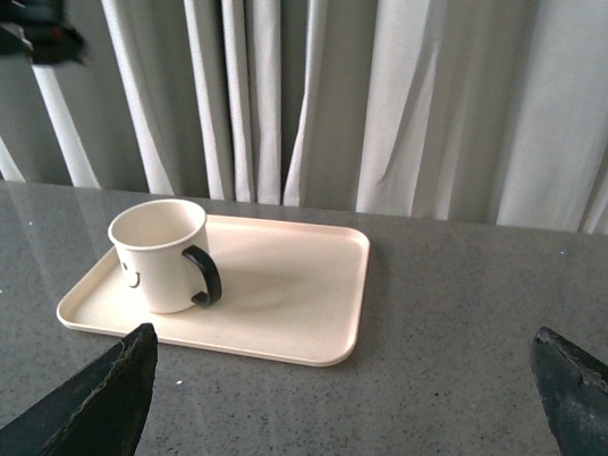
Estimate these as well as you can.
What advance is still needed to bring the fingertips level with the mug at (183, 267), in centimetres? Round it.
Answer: 28 cm.
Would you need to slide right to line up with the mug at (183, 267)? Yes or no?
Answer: No.
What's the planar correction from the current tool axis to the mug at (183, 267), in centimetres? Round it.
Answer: 13 cm to the left / 17 cm down.
